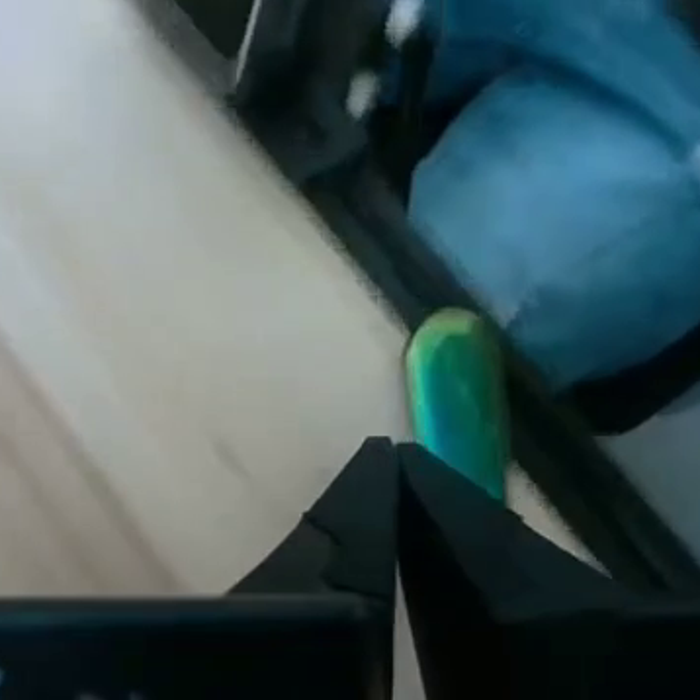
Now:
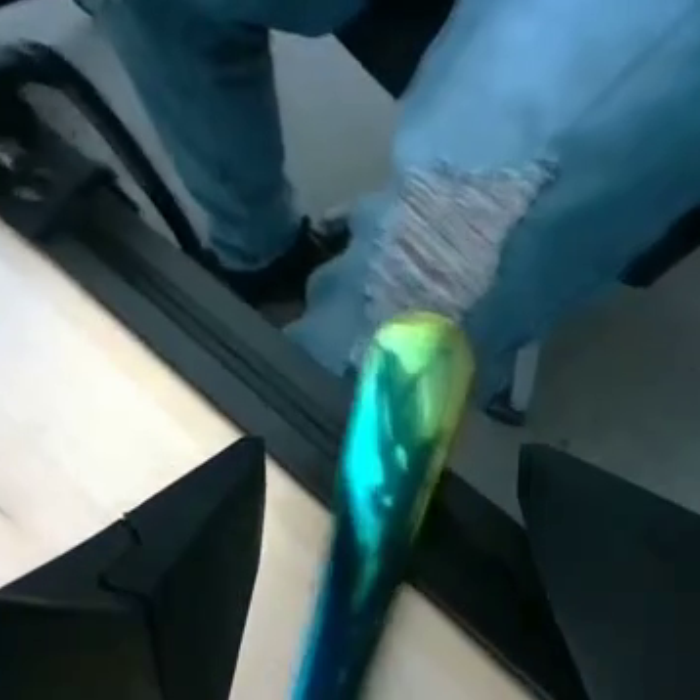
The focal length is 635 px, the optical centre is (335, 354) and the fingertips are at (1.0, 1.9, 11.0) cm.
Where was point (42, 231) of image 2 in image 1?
[310, 177]
